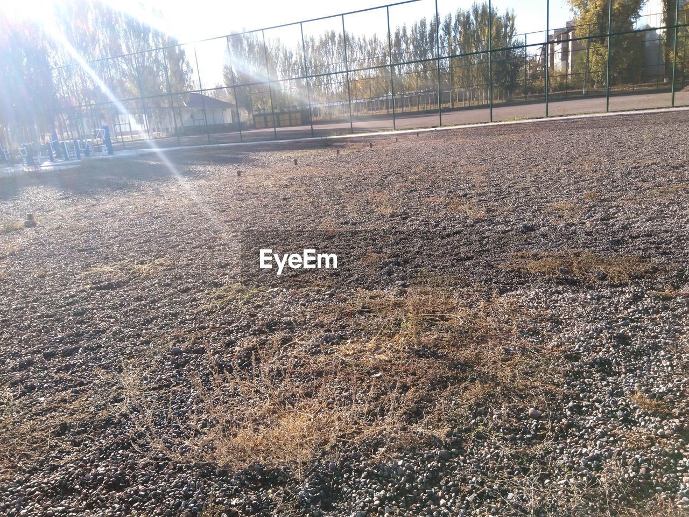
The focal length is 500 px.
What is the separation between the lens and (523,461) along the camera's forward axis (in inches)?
82.0

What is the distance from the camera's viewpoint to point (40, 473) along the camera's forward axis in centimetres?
228

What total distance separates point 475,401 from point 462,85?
2880cm

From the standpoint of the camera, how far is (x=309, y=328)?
3.46 metres

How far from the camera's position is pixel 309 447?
7.52 feet

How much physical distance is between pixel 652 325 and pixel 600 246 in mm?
1622

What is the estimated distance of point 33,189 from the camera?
13.5 m

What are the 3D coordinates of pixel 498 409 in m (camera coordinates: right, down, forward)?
(0.75, 0.74, 2.43)

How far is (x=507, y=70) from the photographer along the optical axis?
94.8ft

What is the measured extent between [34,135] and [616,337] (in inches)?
1530

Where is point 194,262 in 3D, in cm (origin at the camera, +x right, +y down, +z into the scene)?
(-157, 4, 518)

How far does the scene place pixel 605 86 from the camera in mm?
24938

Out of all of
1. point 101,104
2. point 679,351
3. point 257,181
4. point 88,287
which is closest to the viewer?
point 679,351

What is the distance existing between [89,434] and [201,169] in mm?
12561

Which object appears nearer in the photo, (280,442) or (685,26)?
(280,442)

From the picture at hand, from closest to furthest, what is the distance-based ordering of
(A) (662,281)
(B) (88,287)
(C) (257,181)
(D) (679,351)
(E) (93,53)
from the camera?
1. (D) (679,351)
2. (A) (662,281)
3. (B) (88,287)
4. (C) (257,181)
5. (E) (93,53)

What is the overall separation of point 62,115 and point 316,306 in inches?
1461

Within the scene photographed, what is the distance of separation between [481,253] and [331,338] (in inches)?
80.0

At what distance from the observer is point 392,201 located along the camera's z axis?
727cm

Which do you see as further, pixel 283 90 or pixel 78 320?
pixel 283 90

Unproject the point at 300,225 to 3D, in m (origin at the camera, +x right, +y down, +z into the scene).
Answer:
(-0.57, -0.43, 6.38)

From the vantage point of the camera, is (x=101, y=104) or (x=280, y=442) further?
(x=101, y=104)

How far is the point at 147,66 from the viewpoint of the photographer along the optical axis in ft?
119
